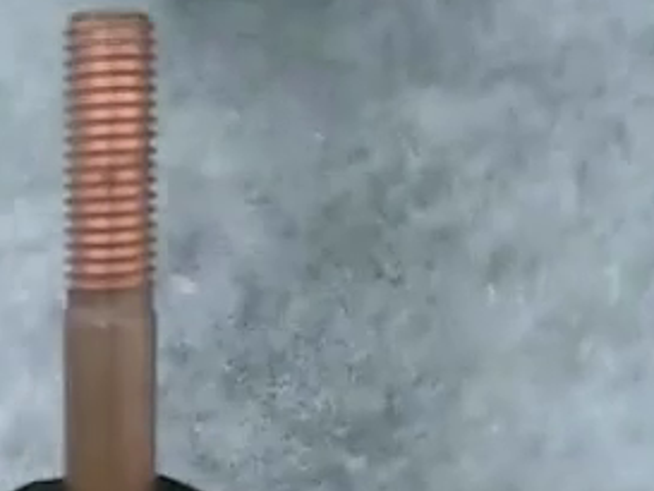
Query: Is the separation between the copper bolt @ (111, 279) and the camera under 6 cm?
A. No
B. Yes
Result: A.
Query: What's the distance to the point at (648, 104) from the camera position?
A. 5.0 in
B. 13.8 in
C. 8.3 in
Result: C.
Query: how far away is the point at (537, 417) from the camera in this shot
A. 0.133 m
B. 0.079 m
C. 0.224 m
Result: C.
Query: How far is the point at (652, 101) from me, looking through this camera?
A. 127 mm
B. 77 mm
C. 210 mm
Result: C.
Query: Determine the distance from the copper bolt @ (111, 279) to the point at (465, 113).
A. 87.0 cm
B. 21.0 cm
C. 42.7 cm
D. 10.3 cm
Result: D.
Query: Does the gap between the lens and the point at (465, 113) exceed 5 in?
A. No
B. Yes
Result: B.
